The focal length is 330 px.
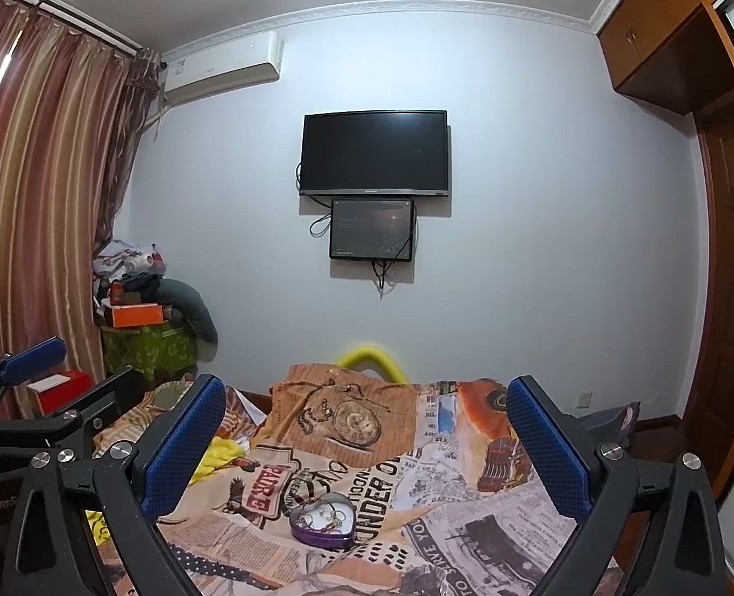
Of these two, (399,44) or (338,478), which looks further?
(399,44)

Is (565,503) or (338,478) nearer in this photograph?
(565,503)

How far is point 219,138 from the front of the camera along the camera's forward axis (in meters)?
1.701

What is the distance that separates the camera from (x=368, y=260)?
1594 mm

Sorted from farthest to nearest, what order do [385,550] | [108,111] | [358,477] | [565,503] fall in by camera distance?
[108,111], [358,477], [385,550], [565,503]

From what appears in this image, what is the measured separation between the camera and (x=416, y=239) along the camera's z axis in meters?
1.579

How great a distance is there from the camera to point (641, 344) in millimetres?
1414

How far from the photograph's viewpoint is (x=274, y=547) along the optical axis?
0.363m

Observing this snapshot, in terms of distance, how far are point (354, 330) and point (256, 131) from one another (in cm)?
124.4

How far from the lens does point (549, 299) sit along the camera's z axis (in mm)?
1495

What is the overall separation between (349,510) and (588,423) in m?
1.554

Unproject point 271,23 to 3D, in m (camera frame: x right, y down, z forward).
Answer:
(-0.617, -1.770, 1.553)

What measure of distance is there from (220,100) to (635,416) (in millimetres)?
2953

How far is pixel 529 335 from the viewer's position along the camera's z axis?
5.029 ft

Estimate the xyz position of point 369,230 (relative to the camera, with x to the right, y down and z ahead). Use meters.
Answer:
(0.010, -0.317, 1.542)

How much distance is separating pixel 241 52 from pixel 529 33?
1.713 meters

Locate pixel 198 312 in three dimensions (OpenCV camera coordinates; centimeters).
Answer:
(-91.4, 8.4, 165.1)

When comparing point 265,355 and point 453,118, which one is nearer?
point 453,118

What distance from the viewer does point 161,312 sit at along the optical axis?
1455 millimetres

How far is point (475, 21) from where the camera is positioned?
1.370 m

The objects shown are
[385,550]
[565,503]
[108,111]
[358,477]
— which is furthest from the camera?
[108,111]

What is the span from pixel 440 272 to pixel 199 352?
1.481 m

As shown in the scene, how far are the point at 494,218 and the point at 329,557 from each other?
4.986 feet
